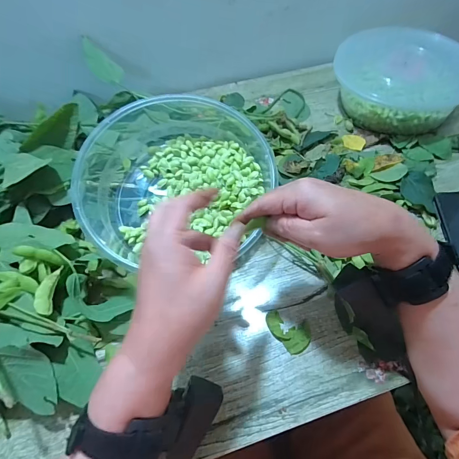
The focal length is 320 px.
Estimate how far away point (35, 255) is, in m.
0.352
